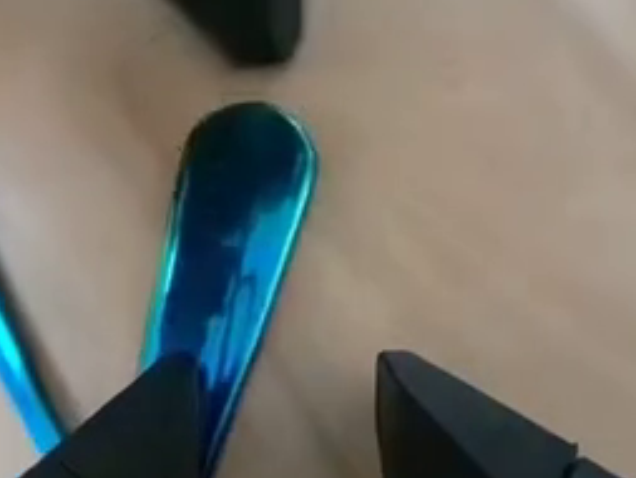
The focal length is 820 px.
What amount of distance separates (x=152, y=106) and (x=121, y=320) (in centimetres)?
3.5

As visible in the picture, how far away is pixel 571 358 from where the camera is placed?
0.372 ft

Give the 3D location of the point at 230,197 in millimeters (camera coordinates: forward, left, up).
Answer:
(119, 13, 6)

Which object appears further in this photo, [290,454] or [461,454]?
[290,454]

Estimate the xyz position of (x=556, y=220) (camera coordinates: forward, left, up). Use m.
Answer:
(0.120, -0.033, 0.003)

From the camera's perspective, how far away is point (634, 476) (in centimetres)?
10.9

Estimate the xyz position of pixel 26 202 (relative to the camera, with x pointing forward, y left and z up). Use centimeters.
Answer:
(12.4, 4.6, 0.6)

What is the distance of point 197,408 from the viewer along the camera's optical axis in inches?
3.67

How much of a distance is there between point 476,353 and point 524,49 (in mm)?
48

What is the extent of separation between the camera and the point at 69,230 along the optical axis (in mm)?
122

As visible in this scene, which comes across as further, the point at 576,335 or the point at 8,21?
the point at 8,21

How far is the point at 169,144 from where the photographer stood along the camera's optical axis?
4.97 inches

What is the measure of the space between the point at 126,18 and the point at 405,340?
70 mm

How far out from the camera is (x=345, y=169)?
0.124 m

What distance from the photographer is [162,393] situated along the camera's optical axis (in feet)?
0.282

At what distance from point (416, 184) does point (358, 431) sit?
0.121ft

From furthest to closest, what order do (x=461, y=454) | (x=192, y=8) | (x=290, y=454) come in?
(x=192, y=8) > (x=290, y=454) > (x=461, y=454)

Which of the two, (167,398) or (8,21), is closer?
(167,398)

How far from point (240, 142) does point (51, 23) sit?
0.042 metres

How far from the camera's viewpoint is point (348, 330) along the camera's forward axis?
0.116 m

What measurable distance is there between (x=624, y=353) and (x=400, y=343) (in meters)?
0.029

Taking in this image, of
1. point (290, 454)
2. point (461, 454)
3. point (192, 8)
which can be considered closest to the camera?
point (461, 454)

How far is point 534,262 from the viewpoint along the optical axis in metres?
0.118
